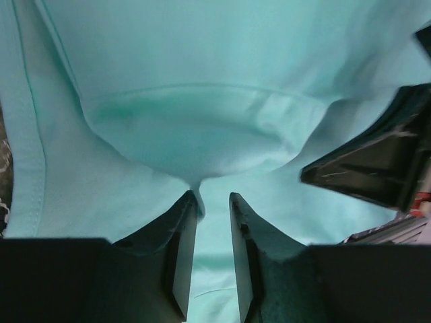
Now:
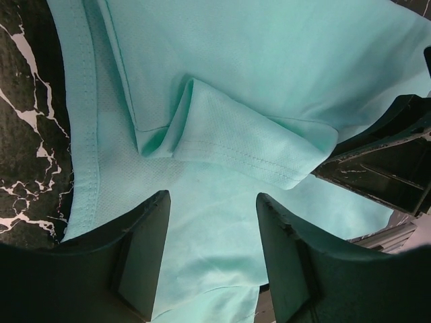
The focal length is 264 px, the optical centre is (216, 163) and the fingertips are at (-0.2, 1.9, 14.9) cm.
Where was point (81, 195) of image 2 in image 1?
[24, 178]
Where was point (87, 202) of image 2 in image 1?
[32, 186]
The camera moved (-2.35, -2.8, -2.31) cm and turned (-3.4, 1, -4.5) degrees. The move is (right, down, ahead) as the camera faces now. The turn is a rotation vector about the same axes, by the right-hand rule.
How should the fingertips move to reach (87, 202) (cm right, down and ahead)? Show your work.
In image 1: (32, 186)
Lens distortion: small
Without the rotation = (32, 186) rotated by (3.4, -1, 4.5) degrees = (25, 156)
Disparity in x = 25 - 87 = -62 px
Pixels from centre = 25 - 216 = -191 px
Depth = (focal length * move right - pixels from centre * move ahead) / disparity = (264 * (-2.35) - (-191) * (-2.31)) / (-62) = (-620.4 - 441.21) / (-62) = -1061.61 / (-62) = 17.1 cm
Right of the camera = (x - centre x) * depth / focal length = (87 - 216) * 17.1 / 264 = -8.4 cm
Down from the camera = (y - centre y) * depth / focal length = (202 - 163) * 17.1 / 264 = 2.5 cm
Offset = (right, down, depth) - fingertips = (-8.4, 2.5, 17.1) - (-0.2, 1.9, 14.9) = (-8.2, 0.6, 2.2) cm
Is that point where the fingertips would close? no
